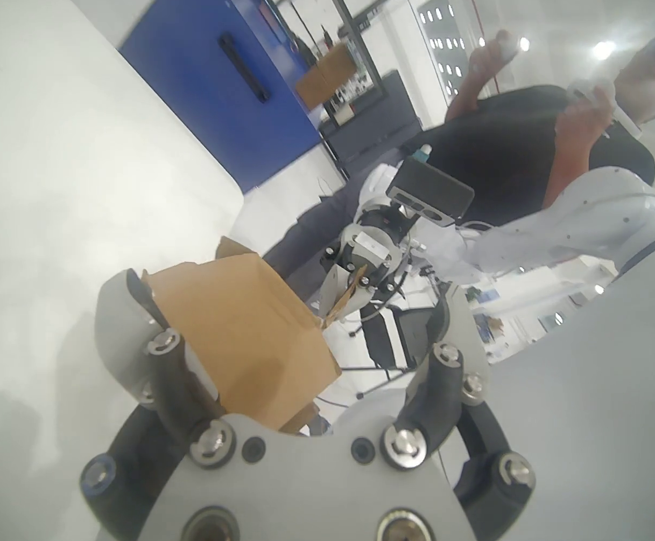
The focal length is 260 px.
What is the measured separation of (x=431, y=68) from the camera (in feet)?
15.505

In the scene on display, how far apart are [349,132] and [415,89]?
1721 mm

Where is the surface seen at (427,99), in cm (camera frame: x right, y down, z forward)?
(193.1, -329.7, 499.3)

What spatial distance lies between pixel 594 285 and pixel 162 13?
593.8cm

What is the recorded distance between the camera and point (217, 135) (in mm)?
573

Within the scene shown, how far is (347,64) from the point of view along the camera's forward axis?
0.679m

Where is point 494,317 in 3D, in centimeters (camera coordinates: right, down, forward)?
(304.9, 86.2, 480.1)

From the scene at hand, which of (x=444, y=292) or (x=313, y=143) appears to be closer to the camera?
(x=444, y=292)

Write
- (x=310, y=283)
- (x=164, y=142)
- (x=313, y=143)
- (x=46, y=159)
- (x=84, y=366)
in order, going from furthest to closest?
(x=310, y=283)
(x=313, y=143)
(x=164, y=142)
(x=46, y=159)
(x=84, y=366)

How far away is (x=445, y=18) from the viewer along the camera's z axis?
4.337 metres

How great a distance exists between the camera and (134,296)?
0.085m

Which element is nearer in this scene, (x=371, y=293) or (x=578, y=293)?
(x=371, y=293)

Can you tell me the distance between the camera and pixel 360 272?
10.61 inches

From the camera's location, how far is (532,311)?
456.4cm

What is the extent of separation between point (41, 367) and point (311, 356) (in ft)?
0.753

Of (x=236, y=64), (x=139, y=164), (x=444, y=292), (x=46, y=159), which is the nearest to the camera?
(x=444, y=292)

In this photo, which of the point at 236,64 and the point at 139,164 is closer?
the point at 139,164

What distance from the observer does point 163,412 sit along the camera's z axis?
0.064 meters

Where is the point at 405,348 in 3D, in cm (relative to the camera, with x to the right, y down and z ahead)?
(56.3, 57.0, 190.0)

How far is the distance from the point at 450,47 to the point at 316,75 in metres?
5.688

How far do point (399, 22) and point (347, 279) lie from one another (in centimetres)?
596.1

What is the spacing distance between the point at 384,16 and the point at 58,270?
19.548 ft

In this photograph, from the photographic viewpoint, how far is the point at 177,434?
61mm
